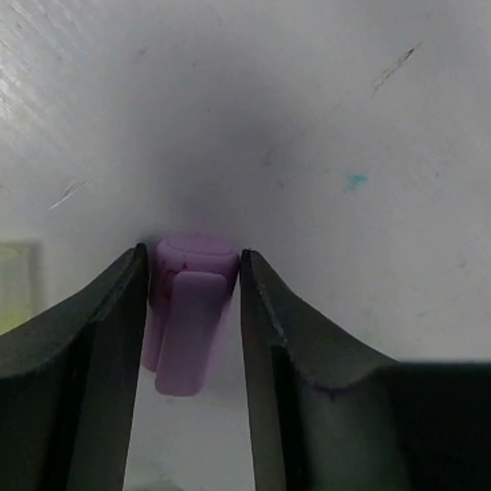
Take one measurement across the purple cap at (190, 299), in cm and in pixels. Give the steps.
Real size ≈ 4.7 cm
Edge pixels: (177, 396), (200, 237)
Size in the image = sqrt((200 - 177)^2 + (396 - 237)^2) = 161 px
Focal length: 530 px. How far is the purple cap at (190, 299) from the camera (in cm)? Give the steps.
Distance = focal length * real size / size in the image = 530 * 4.7 / 161 = 15.5 cm
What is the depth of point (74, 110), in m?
0.135
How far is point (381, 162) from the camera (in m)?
0.150
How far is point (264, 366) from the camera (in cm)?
8.3
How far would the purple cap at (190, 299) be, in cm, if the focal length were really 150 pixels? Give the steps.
Distance = focal length * real size / size in the image = 150 * 4.7 / 161 = 4.4 cm
